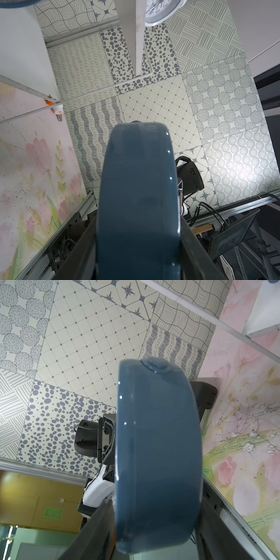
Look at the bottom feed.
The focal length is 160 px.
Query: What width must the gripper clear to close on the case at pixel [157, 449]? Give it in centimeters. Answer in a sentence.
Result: The case at pixel [157, 449] is roughly 4.2 cm across.
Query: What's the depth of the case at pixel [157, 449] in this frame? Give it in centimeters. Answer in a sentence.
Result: In camera coordinates, the case at pixel [157, 449] has a depth of 7.3 cm.
